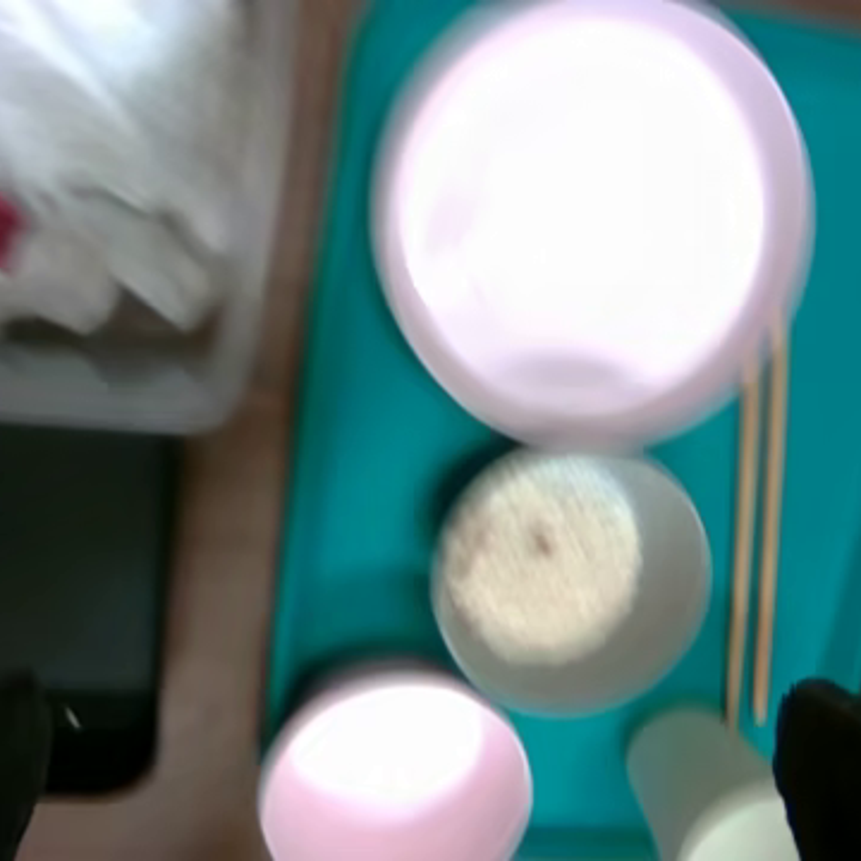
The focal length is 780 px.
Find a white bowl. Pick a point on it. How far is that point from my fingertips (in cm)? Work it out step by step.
Where the fingertips would meet: at (408, 709), depth ≈ 9.5 cm
White bowl: at (591, 206), depth ≈ 33.2 cm
Forward = object depth - fingertip depth = 33.2 - 9.5 = 23.7 cm
Right of the fingertips ≈ 7.6 cm
Down from the fingertips ≈ -13.1 cm
Distance = sqrt(forward^2 + right^2 + down^2) = sqrt(23.7^2 + 7.6^2 + (-13.1)^2) = 28.1 cm
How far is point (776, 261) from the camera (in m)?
0.338
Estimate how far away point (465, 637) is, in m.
0.348
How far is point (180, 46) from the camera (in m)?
0.285
